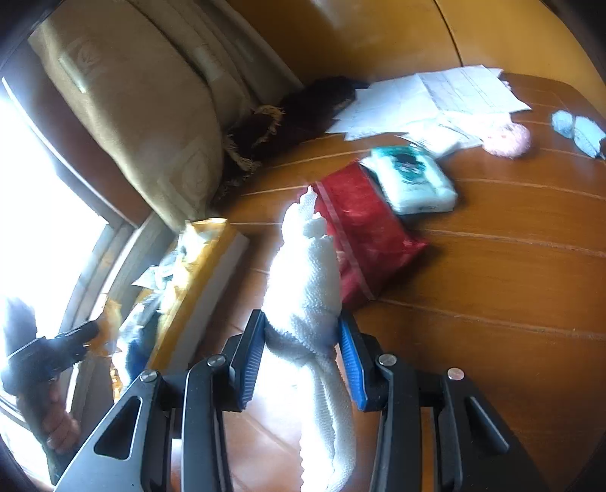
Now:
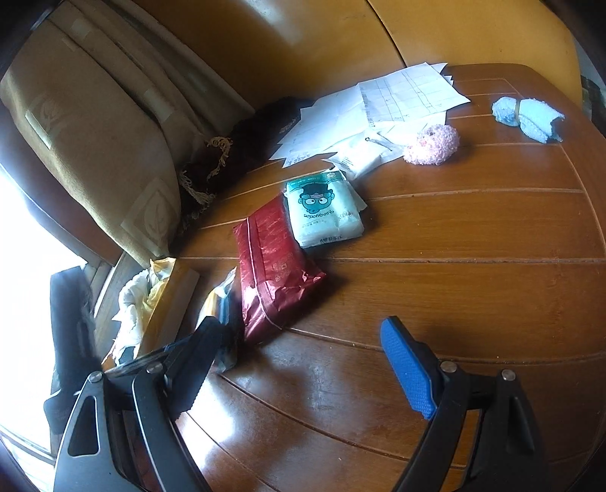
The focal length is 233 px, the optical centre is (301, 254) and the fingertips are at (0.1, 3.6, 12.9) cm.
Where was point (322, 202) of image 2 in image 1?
[415, 171]
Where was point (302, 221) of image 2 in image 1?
[400, 186]
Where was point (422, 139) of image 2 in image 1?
[502, 133]
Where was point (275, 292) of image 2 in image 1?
[376, 255]
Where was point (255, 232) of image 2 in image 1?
[331, 195]
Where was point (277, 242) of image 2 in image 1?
[367, 205]
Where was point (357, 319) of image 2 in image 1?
[458, 291]
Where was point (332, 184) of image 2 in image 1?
[421, 157]
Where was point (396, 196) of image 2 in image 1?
[477, 179]
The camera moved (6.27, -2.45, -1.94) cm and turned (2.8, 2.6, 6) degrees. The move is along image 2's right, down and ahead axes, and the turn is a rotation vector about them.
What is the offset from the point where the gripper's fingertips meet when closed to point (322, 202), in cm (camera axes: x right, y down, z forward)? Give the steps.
In image 1: (415, 171)
Lens distortion: too large to triangulate
Depth by eye ≈ 19.7 cm
Right of the camera = (x - centre x) · depth / focal length = (322 - 301) · 19.7 / 233 = 1.8 cm
Down from the camera = (y - centre y) · depth / focal length = (202 - 254) · 19.7 / 233 = -4.4 cm
From the fingertips = (right, down, depth) - fingertips = (1.8, -4.4, 19.7) - (0.1, 3.6, 12.9) = (1.7, -8.0, 6.8) cm
Is that point where the fingertips would close? no
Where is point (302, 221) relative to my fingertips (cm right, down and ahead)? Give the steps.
In image 1: (400, 186)
Lens distortion: too large to triangulate
Depth by eye ≈ 18.8 cm
Right of the camera = (x - centre x) · depth / focal length = (302 - 301) · 18.8 / 233 = 0.1 cm
Down from the camera = (y - centre y) · depth / focal length = (221 - 254) · 18.8 / 233 = -2.7 cm
From the fingertips = (right, down, depth) - fingertips = (0.1, -2.7, 18.8) - (0.1, 3.6, 12.9) = (0.0, -6.3, 5.9) cm
Is that point where the fingertips would close? no
